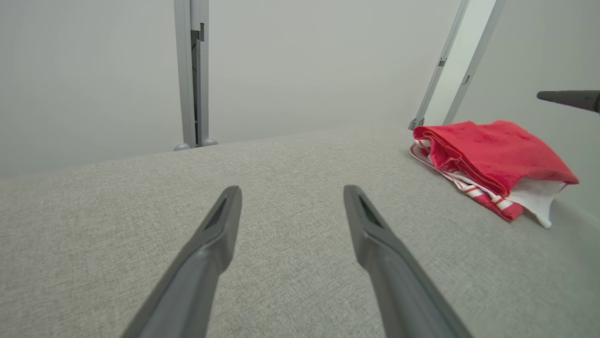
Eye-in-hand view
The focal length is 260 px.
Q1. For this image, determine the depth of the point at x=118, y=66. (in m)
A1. 0.460 m

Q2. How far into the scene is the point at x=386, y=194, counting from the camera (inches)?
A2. 11.5 in

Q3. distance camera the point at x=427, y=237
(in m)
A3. 0.240 m

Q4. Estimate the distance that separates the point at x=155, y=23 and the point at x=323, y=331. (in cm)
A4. 55.9 cm

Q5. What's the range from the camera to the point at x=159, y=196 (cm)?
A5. 23.4 cm

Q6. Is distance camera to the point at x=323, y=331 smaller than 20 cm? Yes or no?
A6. yes

